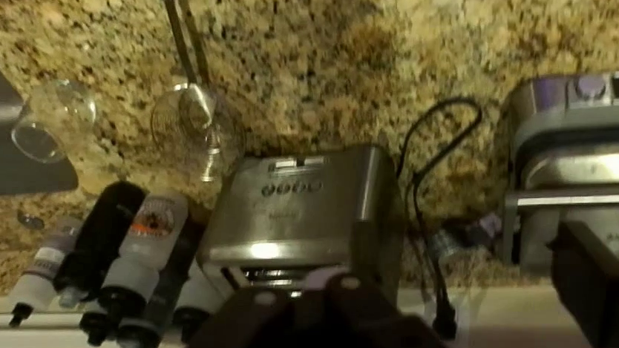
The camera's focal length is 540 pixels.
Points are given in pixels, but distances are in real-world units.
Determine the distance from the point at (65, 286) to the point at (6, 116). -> The distance is about 59.0 centimeters.
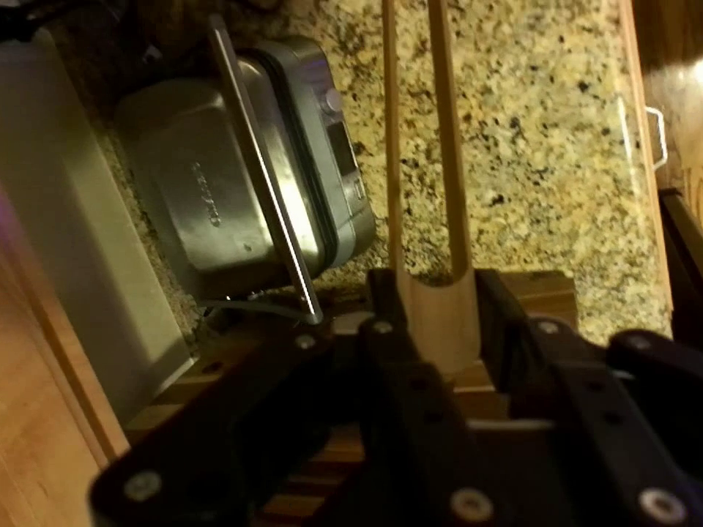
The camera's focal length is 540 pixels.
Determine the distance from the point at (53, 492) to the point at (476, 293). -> The distance is about 24.7 centimeters.
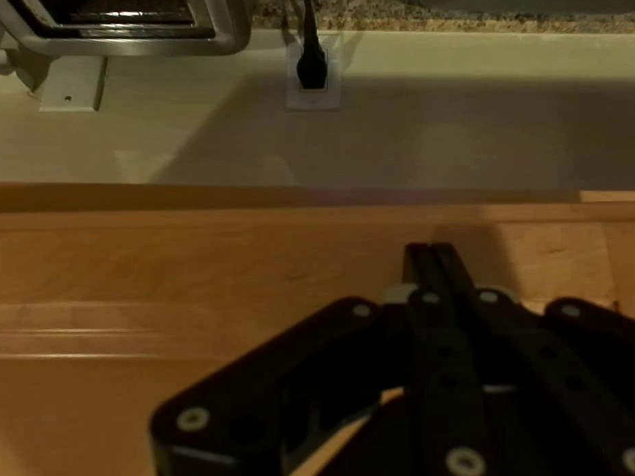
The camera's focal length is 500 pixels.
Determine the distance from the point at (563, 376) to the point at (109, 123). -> The distance is about 63.8 centimeters.
